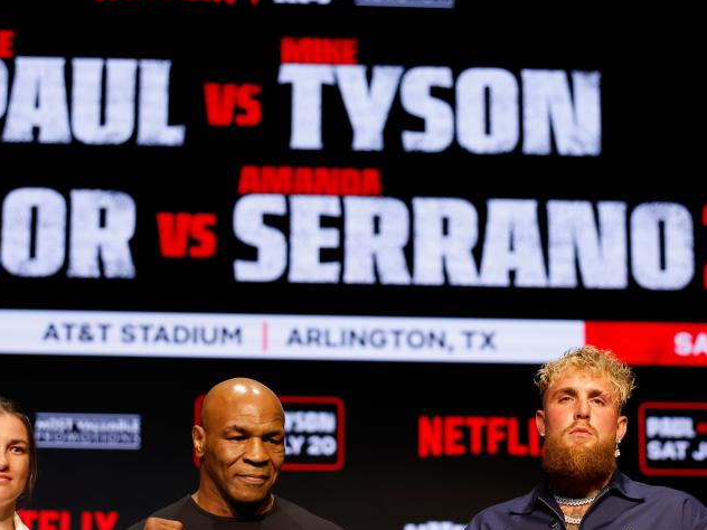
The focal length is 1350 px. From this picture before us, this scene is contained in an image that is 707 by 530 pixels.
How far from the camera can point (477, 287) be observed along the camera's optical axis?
489 cm

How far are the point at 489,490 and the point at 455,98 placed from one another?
1.46m

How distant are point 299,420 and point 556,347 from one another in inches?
37.7

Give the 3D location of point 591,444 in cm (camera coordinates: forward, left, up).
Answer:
(317, -56, -42)

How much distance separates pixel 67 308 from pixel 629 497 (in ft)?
7.77

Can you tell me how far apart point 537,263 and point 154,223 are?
1397mm

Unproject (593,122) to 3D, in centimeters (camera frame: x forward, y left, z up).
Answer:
(505, -90, 54)

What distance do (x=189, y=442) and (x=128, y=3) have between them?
65.7 inches

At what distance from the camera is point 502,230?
4942 millimetres

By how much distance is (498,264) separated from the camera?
4917 millimetres

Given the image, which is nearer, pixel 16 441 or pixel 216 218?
pixel 16 441

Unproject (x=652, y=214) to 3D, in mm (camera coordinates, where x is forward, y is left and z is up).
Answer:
(4974, -1110, 189)

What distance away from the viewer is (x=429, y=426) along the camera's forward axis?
4.81 metres

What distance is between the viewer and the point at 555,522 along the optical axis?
10.4ft

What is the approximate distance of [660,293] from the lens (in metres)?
4.90

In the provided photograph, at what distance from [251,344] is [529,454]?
1.06 m

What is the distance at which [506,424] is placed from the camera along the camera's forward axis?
189 inches

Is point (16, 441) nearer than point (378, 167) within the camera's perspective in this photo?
Yes

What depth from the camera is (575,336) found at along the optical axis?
485cm

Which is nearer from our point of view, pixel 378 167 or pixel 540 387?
pixel 540 387

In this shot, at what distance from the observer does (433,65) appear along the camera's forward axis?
510 cm
